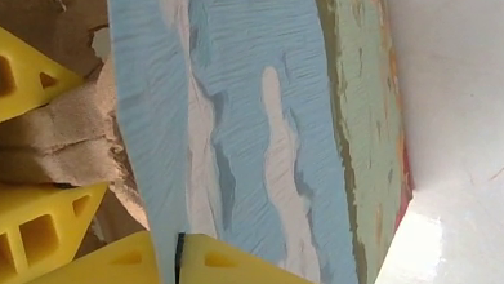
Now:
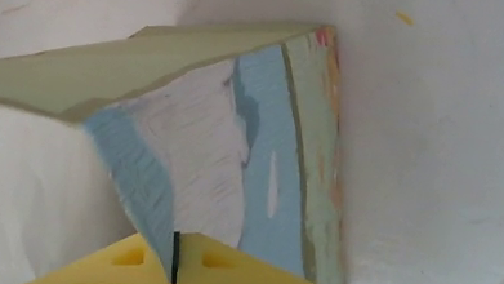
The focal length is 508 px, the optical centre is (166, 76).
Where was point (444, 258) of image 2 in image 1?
[502, 79]
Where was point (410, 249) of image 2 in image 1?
[463, 68]
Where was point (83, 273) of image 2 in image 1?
on the gripper
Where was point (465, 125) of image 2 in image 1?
out of view
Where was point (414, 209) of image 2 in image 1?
[475, 21]
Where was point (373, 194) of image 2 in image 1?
[428, 3]
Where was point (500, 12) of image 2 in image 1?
out of view
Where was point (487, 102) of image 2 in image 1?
out of view
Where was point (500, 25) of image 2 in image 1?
out of view
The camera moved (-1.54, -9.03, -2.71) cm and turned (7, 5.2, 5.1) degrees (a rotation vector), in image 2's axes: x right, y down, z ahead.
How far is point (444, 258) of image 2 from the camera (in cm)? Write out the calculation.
In image 1: (502, 79)
Lens distortion: small
With the camera's turn undone = (502, 79) rotated by (-7, -5.2, -5.1) degrees = (442, 113)
Shift in y = 113 - 258 = -145 px
Pixels from centre = 113 - 76 = 37 px
Depth = (focal length * move down - pixels from centre * move ahead) / shift = (508 * (-9.03) - 37 * (-2.71)) / (-145) = (-4587.24 - (-100.27)) / (-145) = -4486.97 / (-145) = 30.9 cm
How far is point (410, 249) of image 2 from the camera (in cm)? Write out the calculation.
In image 1: (463, 68)
Lens distortion: small
With the camera's turn undone = (463, 68) rotated by (-7, -5.2, -5.1) degrees = (406, 106)
Shift in y = 106 - 249 = -143 px
Pixels from centre = 106 - 76 = 30 px
Depth = (focal length * move down - pixels from centre * move ahead) / shift = (508 * (-9.03) - 30 * (-2.71)) / (-143) = (-4587.24 - (-81.3)) / (-143) = -4505.94 / (-143) = 31.5 cm
